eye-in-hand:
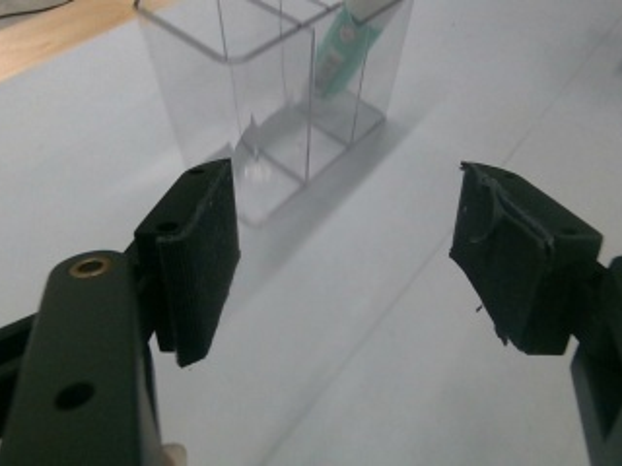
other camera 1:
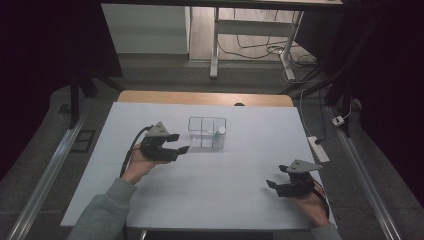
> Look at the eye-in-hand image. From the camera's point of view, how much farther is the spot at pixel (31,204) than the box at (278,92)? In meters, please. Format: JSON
{"estimate_m": 0.057}
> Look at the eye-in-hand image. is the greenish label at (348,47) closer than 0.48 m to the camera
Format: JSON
{"estimate": true}
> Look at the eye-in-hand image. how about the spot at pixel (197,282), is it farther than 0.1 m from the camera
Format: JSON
{"estimate": false}
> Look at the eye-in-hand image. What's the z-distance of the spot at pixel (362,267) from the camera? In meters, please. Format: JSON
{"estimate_m": 0.220}
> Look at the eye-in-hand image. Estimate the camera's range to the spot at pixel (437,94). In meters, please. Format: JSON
{"estimate_m": 0.302}
